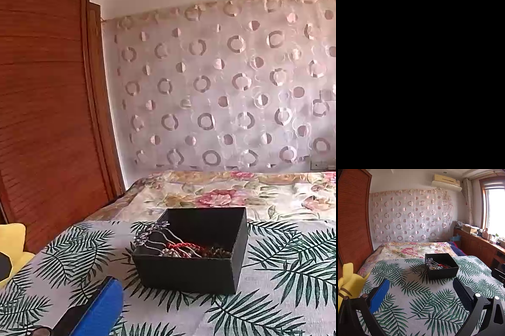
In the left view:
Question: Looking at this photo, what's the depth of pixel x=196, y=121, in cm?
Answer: 220.2

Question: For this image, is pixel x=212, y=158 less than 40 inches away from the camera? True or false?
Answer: false

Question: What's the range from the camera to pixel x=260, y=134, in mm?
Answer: 2033

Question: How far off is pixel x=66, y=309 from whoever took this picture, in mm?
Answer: 308

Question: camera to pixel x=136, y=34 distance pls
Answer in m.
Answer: 2.166

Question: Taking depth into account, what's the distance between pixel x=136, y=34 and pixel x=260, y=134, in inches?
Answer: 56.2

